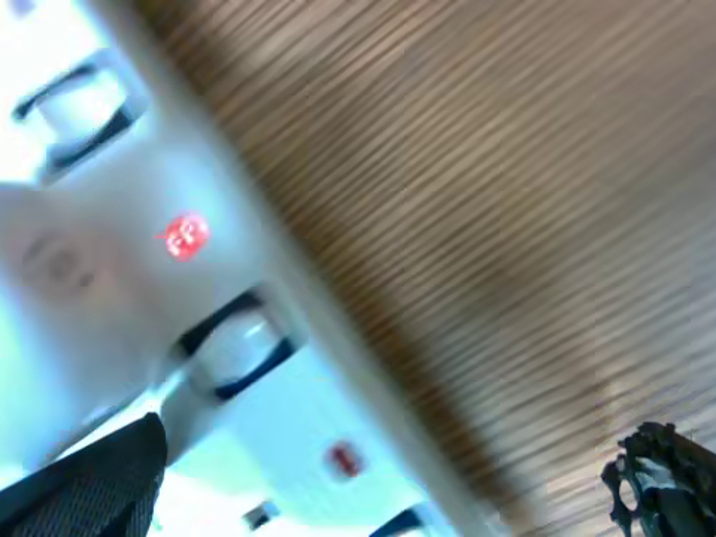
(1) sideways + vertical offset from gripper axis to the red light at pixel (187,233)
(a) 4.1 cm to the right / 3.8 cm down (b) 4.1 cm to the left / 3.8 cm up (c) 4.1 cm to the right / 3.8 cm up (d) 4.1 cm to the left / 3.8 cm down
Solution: (b)
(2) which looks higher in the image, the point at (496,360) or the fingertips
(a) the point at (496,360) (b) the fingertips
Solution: (a)
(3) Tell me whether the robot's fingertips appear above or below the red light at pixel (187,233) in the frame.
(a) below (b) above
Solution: (a)
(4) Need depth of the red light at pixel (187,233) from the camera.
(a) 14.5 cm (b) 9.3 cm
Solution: (b)
